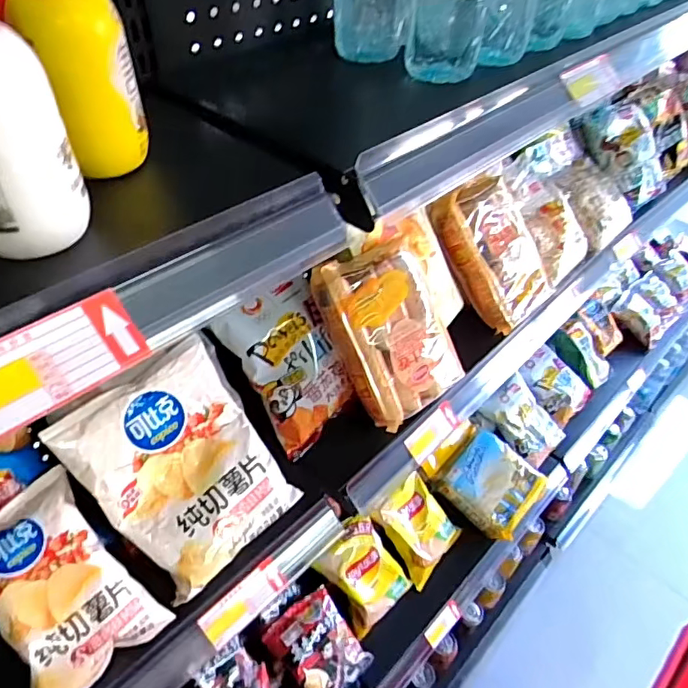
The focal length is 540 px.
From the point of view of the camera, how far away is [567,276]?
947 mm

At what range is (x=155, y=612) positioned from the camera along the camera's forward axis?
0.51 meters

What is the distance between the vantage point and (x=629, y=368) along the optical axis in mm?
1632

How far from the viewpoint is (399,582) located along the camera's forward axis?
3.536 ft

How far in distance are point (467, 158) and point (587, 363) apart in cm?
128.3

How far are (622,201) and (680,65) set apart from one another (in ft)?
1.96

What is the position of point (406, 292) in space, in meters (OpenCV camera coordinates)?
(0.078, -0.064, 0.669)

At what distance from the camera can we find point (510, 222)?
831 mm

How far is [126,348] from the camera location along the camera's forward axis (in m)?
0.26

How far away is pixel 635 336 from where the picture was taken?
1.69 metres

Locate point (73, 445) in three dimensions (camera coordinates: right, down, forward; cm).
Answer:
(-25.0, 9.3, 50.0)

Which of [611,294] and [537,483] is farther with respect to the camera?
[611,294]

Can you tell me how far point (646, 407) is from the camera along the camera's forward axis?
6.398ft

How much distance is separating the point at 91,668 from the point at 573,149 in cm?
112.0

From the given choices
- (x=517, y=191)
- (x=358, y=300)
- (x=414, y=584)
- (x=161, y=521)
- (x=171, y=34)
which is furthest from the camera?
(x=414, y=584)

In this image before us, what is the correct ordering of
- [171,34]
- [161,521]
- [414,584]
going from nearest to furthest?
[171,34] → [161,521] → [414,584]

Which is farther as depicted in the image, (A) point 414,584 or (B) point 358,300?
(A) point 414,584

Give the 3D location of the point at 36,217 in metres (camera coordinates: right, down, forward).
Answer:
(-0.150, -0.062, 0.263)

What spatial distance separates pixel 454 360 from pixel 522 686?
1270mm

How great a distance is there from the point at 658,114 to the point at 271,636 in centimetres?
133.7

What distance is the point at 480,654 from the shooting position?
155.7 cm

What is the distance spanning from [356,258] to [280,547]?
0.35 meters

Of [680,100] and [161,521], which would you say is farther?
[680,100]
